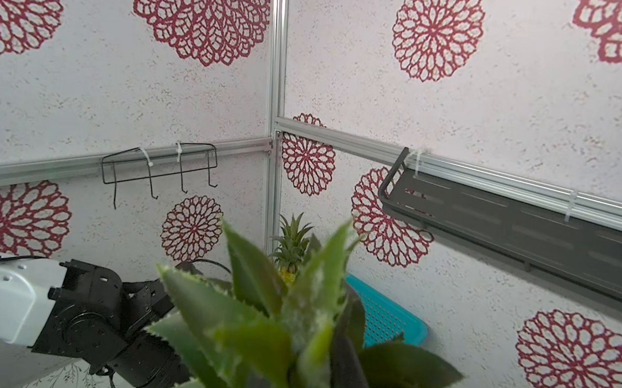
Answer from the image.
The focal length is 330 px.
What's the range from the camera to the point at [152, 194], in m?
0.736 metres.

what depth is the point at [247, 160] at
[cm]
92.0 centimetres.

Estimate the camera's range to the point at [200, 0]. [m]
0.709 metres.

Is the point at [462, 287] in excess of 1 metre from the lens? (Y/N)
N.

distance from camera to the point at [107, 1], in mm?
594 millimetres.

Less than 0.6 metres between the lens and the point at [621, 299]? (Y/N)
Y.

